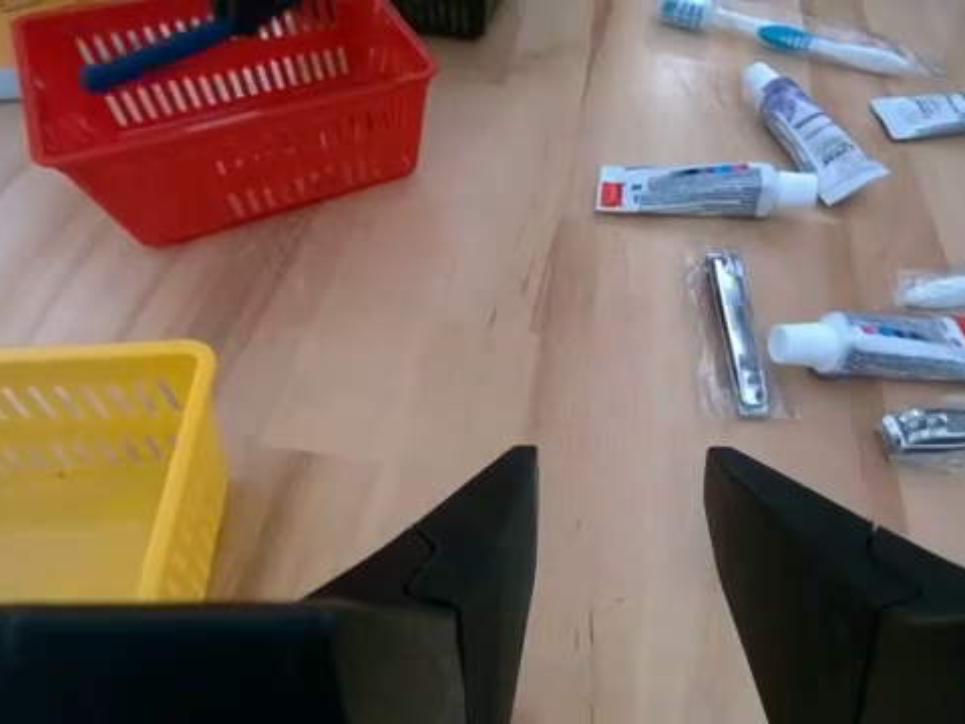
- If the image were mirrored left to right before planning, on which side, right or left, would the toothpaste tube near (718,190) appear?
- left
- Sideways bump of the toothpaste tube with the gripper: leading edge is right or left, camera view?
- right
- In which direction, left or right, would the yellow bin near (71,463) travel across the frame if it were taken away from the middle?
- left
